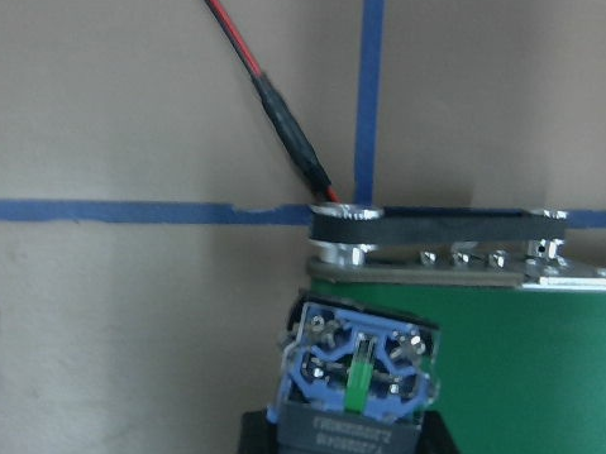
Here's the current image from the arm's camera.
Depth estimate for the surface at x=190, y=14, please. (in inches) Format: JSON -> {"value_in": 10.1}
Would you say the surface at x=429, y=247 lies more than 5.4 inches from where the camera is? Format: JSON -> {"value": true}
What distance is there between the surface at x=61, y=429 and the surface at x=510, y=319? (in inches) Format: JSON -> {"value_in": 8.2}
